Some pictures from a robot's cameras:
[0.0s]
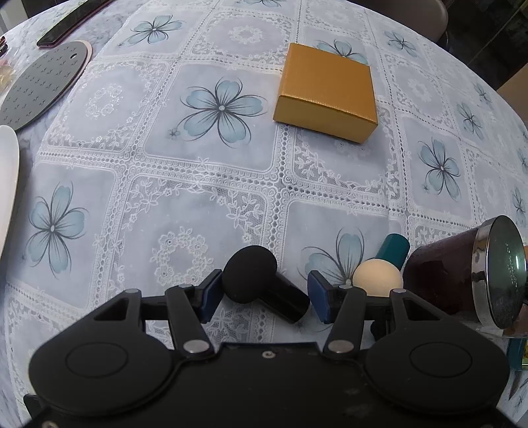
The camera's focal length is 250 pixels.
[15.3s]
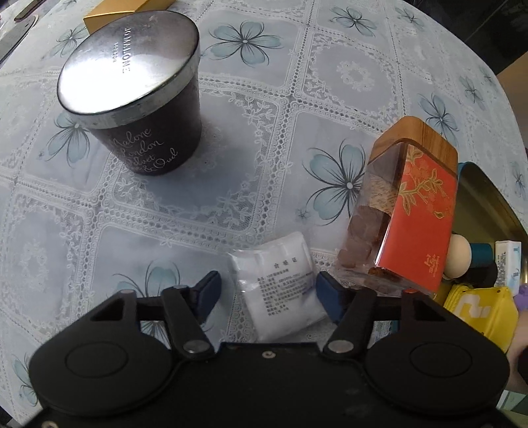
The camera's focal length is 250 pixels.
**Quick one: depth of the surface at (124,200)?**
about 0.16 metres

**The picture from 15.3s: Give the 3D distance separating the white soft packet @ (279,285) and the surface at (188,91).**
about 0.12 metres

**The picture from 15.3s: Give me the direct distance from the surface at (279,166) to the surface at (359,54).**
about 0.19 metres

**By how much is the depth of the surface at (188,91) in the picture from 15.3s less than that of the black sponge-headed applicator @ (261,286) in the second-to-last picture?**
0.03 metres

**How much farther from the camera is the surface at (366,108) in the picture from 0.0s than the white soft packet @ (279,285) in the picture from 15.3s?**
0.04 metres

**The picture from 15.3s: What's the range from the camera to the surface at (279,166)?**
about 0.19 metres

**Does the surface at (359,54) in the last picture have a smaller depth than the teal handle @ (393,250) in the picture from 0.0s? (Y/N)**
N

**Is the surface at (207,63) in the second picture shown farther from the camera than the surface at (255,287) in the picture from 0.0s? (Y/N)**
Y

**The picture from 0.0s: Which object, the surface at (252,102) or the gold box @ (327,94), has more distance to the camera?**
the surface at (252,102)

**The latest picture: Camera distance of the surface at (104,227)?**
about 0.16 metres

